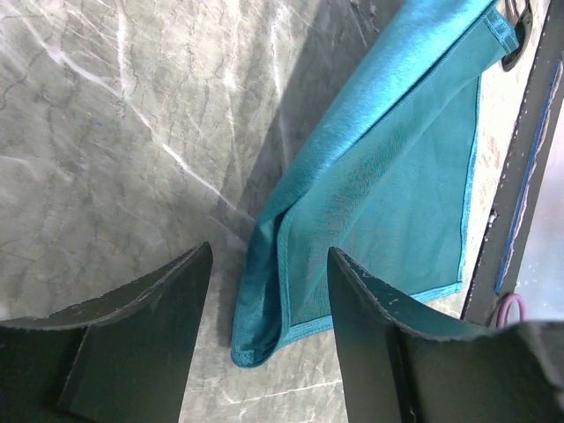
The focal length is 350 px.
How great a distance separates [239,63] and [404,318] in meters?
0.126

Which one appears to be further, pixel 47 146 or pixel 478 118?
pixel 478 118

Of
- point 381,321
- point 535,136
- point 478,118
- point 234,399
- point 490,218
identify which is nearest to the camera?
point 381,321

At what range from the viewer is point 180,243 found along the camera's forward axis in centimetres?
14.6

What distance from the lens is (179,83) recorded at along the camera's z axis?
5.38 inches

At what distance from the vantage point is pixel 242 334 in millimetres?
161

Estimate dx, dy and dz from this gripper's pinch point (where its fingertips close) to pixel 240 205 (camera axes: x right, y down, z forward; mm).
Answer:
(-13, -21, 13)

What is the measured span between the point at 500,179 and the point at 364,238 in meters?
0.237

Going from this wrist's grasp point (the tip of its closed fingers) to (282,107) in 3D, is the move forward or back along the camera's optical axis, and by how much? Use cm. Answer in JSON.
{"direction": "forward", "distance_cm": 2.1}

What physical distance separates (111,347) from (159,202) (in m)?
0.080

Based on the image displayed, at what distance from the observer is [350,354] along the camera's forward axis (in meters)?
0.099

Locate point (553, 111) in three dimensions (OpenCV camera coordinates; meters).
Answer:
(0.345, -0.129, 0.430)

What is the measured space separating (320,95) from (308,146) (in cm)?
5.5

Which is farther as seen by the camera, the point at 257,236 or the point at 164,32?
the point at 257,236

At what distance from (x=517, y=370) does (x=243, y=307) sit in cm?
13.4

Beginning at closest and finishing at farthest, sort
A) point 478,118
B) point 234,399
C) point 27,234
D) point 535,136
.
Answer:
point 27,234 → point 234,399 → point 478,118 → point 535,136

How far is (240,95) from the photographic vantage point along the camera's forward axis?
0.155 meters

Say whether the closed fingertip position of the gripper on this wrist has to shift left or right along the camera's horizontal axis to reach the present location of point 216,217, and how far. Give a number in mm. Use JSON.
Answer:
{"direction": "left", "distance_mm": 23}

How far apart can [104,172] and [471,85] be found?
287 millimetres

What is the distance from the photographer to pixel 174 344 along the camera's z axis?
0.344 feet

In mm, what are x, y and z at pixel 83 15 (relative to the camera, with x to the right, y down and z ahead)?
(-66, -66, 114)

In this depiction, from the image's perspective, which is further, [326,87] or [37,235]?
[326,87]

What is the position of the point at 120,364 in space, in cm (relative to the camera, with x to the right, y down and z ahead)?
(-3.3, 3.1, 7.0)

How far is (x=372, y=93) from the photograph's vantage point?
13.4 cm

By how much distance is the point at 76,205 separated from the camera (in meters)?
0.120

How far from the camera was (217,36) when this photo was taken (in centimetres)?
14.4

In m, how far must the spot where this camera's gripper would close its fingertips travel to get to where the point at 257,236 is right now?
0.010
